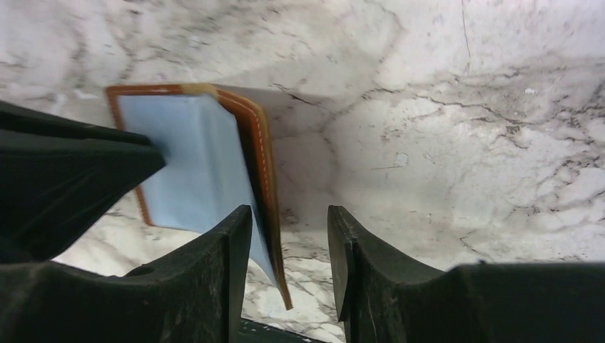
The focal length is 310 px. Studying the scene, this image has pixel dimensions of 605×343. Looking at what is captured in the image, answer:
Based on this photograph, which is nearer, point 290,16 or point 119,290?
point 119,290

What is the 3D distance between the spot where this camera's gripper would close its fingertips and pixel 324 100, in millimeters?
61

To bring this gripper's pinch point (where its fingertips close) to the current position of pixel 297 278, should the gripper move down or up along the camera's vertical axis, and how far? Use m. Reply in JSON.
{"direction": "down", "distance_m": 0.057}

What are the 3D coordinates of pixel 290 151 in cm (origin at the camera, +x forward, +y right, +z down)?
(18.2, -0.8, -1.3)

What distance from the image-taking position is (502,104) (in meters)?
0.141

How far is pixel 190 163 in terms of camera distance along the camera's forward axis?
0.191 meters

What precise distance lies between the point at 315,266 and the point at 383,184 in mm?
79

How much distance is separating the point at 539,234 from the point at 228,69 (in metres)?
0.189

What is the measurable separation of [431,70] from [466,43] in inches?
0.68

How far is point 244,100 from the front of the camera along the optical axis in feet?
0.561

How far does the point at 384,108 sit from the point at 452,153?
4.2 centimetres

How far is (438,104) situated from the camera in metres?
0.149

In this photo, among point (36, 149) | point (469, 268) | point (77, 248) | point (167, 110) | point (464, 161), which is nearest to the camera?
point (469, 268)

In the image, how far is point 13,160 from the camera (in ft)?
0.411

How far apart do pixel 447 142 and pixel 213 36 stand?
0.442 ft

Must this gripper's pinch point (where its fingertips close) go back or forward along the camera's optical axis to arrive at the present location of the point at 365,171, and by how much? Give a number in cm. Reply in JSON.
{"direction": "forward", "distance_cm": 2.5}

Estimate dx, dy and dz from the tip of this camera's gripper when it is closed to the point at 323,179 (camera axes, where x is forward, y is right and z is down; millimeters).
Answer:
(34, 18, -15)

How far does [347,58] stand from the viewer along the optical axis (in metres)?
0.152

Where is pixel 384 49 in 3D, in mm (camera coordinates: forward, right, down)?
(145, 38, -58)

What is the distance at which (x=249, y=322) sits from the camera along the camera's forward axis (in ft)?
0.858

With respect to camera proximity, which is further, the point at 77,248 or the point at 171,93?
the point at 77,248

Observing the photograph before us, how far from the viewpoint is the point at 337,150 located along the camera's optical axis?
173 mm

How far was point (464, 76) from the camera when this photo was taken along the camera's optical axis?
141 mm

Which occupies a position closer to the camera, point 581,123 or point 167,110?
point 581,123

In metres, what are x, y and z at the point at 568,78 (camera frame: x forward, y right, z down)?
(0.130, 0.112, -0.041)

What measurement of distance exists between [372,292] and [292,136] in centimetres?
12.3

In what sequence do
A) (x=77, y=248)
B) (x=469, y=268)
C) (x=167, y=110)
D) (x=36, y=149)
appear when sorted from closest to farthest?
(x=469, y=268) → (x=36, y=149) → (x=167, y=110) → (x=77, y=248)
